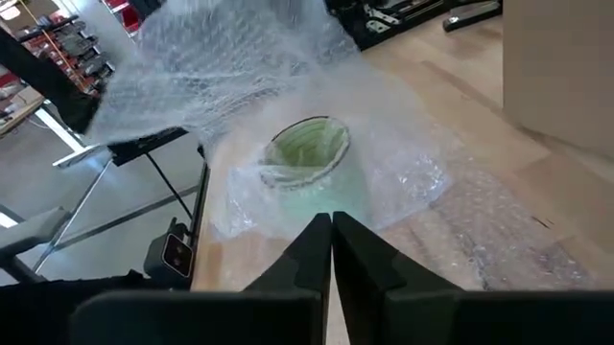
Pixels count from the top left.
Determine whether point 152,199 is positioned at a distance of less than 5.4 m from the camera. Yes.
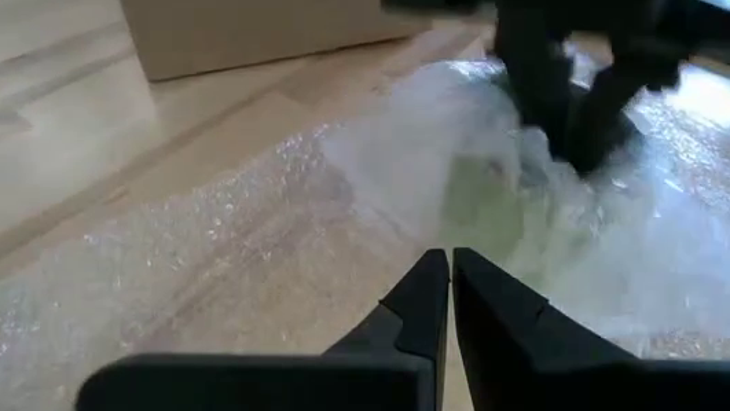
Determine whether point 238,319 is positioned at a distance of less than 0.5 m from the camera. Yes.
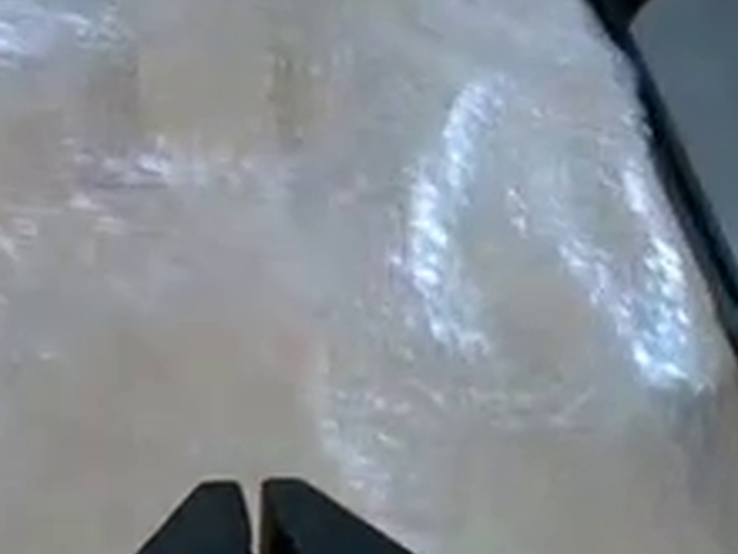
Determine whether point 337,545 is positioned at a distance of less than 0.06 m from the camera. No.
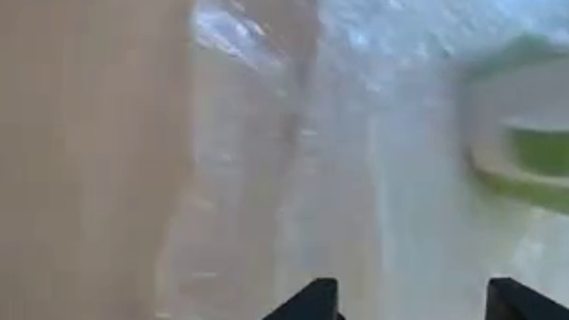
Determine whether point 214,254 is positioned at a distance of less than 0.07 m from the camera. No.
